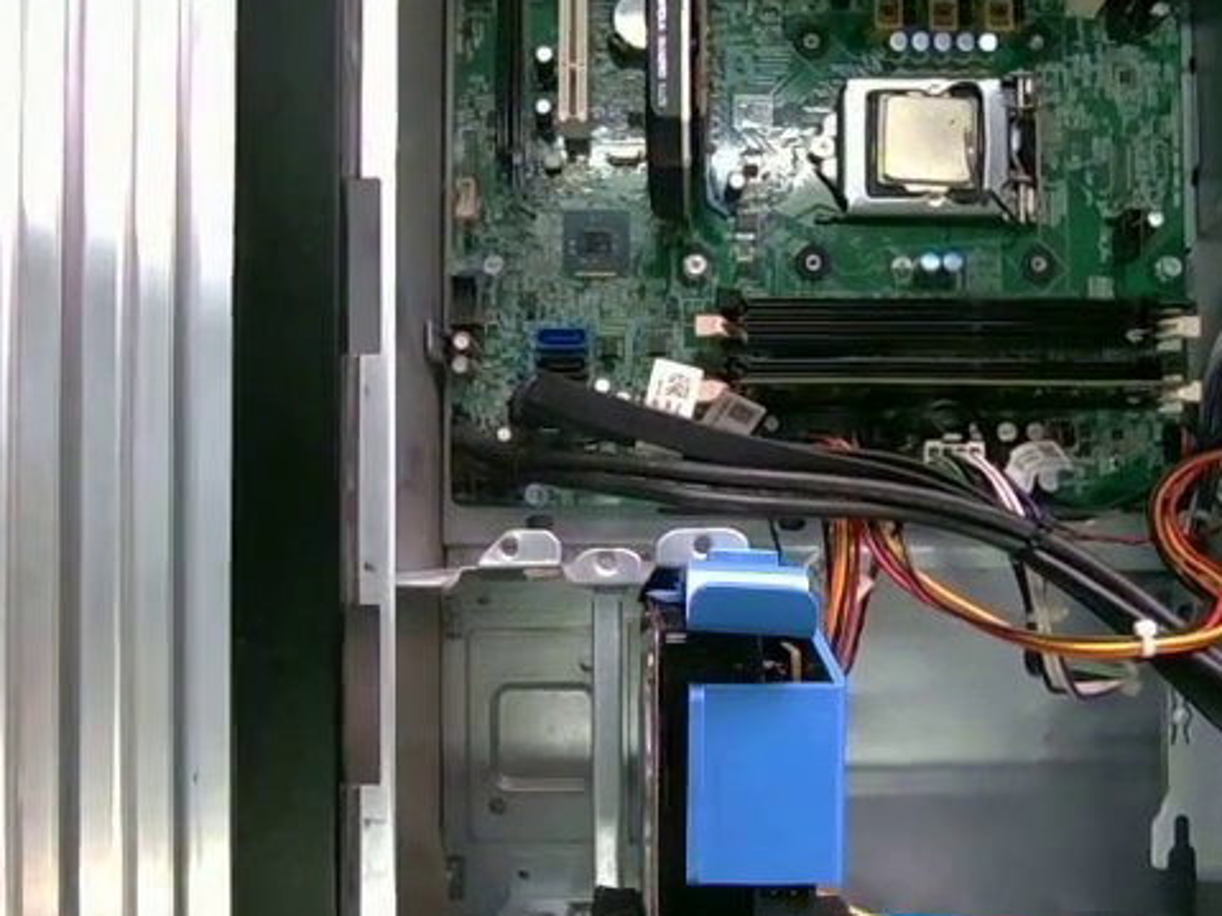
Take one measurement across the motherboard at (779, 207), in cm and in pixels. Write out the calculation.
Real size ~ 24.4 cm
Endpoints: (450, 207), (1187, 207)
Apparent size = 1187 - 450 = 737 px
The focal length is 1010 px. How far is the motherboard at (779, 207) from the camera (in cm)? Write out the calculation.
Depth = focal length * real size / apparent size = 1010 * 24.4 / 737 = 33.4 cm
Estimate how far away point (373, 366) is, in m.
0.18
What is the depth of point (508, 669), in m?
0.34
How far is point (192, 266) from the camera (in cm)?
34.9
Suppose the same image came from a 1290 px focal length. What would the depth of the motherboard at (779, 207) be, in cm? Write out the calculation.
Depth = focal length * real size / apparent size = 1290 * 24.4 / 737 = 42.7 cm
